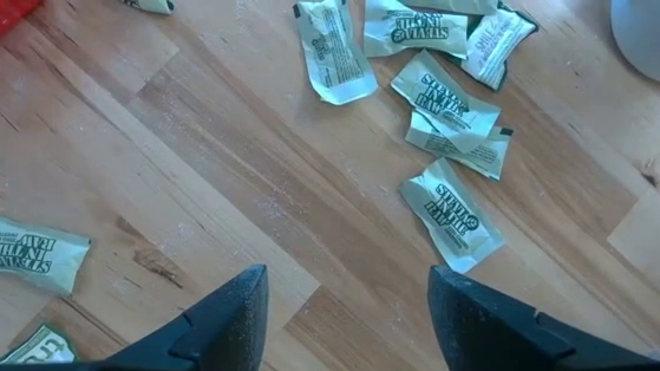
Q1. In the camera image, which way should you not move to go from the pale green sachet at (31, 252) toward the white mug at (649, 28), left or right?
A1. left

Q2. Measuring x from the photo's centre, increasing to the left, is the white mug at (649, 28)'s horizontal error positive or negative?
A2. negative

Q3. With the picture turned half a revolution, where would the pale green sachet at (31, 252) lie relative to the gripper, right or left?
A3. right

